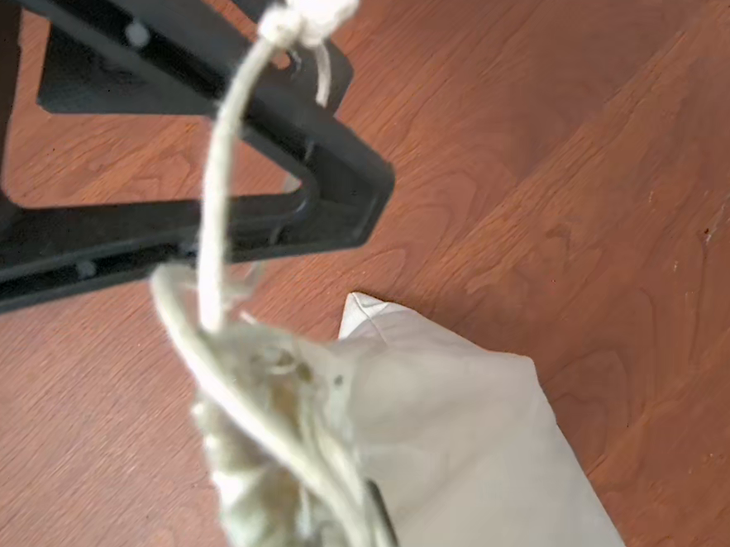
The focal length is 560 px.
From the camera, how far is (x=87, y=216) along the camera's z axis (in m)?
0.085

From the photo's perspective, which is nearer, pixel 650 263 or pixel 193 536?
pixel 193 536

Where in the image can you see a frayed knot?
(307, 9)

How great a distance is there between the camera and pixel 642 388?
1.195 ft

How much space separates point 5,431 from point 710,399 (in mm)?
433

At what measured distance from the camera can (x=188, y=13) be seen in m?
0.067

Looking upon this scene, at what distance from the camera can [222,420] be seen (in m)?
0.079

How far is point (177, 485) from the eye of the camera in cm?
34.5

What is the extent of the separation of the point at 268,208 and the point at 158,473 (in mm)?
298

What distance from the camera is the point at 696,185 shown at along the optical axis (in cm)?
37.6

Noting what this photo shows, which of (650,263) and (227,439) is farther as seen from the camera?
(650,263)

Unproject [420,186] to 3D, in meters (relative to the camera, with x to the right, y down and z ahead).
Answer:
(0.035, -0.055, 0.365)

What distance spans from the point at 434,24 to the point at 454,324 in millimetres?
191

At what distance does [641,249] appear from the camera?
0.370 meters

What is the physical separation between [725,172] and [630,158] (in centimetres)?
6.4

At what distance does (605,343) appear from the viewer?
36.5 cm

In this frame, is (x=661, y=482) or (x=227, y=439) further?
(x=661, y=482)

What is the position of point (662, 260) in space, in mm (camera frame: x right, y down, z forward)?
(192, -10, 371)
